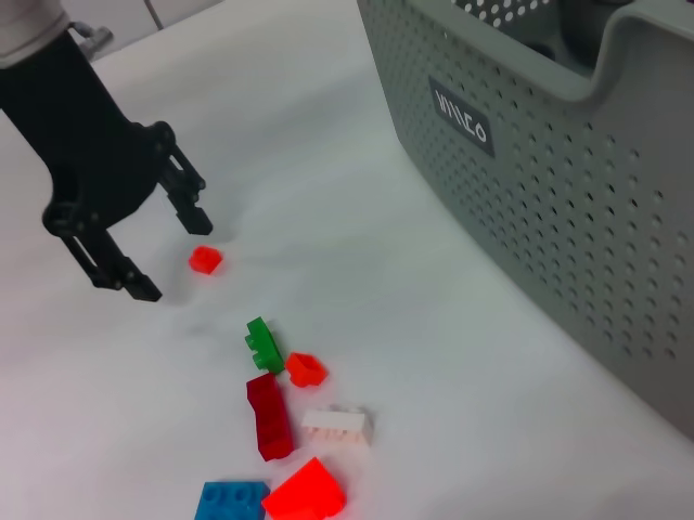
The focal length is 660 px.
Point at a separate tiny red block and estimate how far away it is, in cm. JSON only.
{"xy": [205, 260], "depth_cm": 42.4}
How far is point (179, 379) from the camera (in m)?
0.38
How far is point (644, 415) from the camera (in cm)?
28.3
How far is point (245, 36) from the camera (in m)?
0.67
